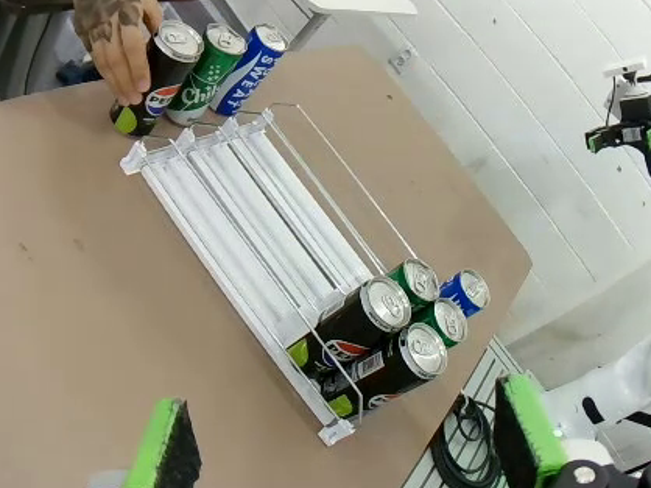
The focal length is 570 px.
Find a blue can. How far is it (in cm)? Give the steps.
Position in the image: (466, 289)
Endpoints: (453, 276), (478, 309)
Size in pixels = sqrt((478 - 453)^2 + (309 - 276)^2) = 41 px
Actual size ≈ 4.8 cm
Distance = focal length * actual size / size in pixels = 570 * 4.8 / 41 = 66.7 cm
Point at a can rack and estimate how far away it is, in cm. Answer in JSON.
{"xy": [256, 220], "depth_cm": 66.6}
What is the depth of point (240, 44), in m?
0.62
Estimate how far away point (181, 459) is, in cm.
13.0
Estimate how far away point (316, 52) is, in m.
1.00
